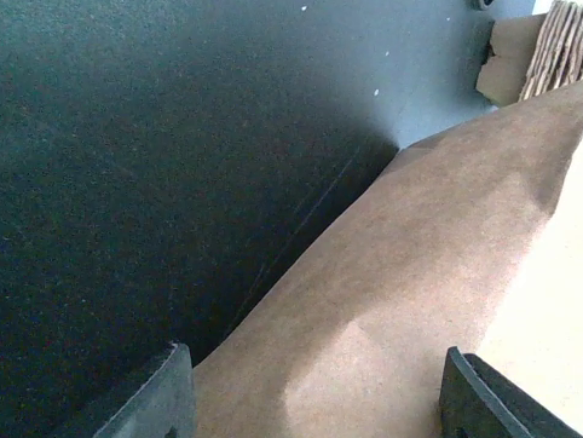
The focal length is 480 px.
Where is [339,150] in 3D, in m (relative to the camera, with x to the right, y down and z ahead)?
(0.020, -0.029, 0.198)

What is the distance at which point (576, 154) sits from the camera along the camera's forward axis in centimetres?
12.9

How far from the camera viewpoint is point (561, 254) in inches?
4.72

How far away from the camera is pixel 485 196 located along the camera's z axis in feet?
0.429

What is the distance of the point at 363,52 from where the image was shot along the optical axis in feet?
0.616

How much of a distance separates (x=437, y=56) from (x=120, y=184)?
23.0 cm

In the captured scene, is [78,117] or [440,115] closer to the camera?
[78,117]

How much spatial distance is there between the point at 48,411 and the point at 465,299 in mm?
98

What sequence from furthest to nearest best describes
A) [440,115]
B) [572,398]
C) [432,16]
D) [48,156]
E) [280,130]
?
[440,115], [432,16], [280,130], [572,398], [48,156]

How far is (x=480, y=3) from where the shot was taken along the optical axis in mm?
301

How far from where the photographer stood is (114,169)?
10.1 cm

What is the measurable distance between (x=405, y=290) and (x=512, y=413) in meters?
0.048

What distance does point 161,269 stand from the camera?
124mm

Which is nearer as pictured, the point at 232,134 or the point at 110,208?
the point at 110,208

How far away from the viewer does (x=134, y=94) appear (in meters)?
0.099

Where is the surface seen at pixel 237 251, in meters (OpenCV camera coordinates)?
(-0.017, 0.010, 0.154)

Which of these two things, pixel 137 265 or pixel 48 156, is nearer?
pixel 48 156

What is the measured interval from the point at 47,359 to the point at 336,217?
141 mm

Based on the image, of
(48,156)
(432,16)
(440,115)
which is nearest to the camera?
(48,156)

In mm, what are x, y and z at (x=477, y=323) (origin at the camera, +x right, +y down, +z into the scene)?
(43, 24, 107)

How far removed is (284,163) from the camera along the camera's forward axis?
16.2cm

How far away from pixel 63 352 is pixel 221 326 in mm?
62
